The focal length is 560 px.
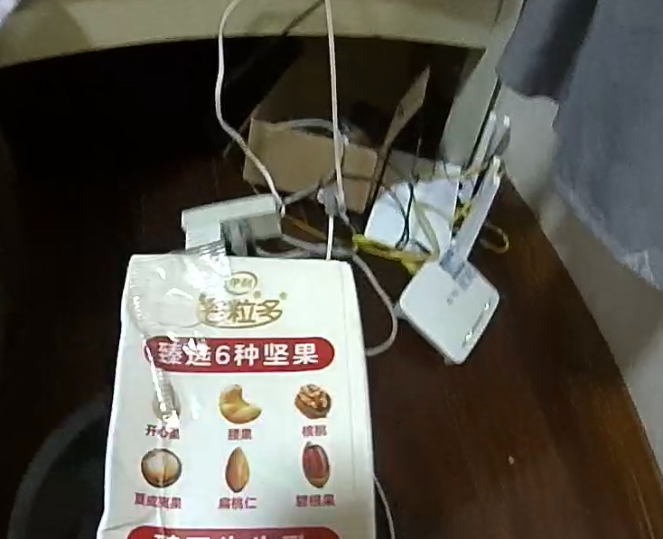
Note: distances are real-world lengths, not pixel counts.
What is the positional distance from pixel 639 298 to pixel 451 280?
0.253m

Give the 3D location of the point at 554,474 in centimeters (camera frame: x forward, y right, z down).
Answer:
(61.4, 28.5, 23.4)

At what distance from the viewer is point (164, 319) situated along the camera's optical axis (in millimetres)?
107

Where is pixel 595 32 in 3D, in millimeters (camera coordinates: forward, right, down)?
(405, 229, -210)

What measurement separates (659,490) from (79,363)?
0.723 metres

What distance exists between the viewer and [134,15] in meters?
0.606

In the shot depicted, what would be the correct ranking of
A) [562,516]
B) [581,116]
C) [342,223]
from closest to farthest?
[581,116] → [562,516] → [342,223]

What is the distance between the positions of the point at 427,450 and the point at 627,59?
46.1 cm

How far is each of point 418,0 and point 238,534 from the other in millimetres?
752

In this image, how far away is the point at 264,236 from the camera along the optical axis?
0.754 meters

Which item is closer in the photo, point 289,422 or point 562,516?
point 289,422

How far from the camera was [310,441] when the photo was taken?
9.6 centimetres

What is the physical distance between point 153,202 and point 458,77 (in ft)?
1.720

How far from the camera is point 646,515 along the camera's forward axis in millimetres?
558

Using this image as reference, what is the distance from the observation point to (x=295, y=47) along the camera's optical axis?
0.918 m

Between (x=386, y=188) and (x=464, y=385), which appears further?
(x=386, y=188)

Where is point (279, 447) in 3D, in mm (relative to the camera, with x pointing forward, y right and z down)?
(95, -9, 32)

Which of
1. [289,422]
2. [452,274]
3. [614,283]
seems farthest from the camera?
[452,274]

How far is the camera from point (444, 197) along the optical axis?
87.2cm

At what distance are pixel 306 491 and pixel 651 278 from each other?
40.1 centimetres

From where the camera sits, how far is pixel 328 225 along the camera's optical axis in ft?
2.647

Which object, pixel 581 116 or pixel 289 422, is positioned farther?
pixel 581 116

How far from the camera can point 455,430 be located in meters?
0.633
